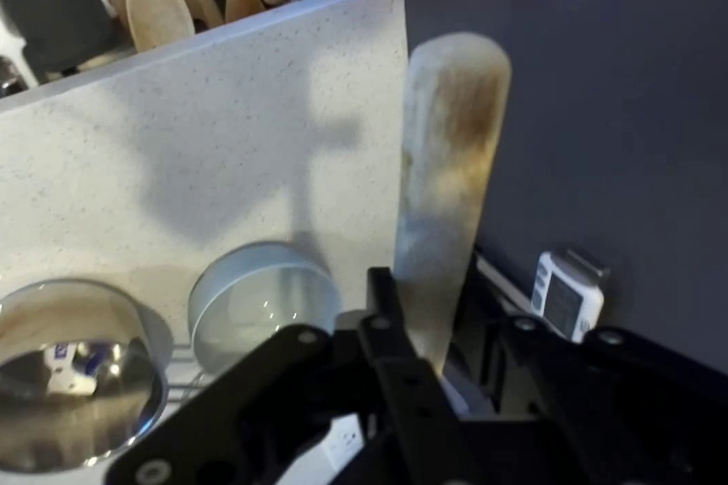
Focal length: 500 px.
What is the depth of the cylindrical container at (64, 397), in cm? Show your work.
Actual size ≈ 17.5 cm
Edges: (15, 291), (82, 465)
Apparent size = √((82 - 15)² + (465 - 291)²) = 186 px
Distance = focal length × actual size / apparent size = 500 × 17.5 / 186 = 47.0 cm
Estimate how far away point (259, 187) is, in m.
0.526
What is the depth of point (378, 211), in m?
0.618
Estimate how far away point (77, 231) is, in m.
0.467
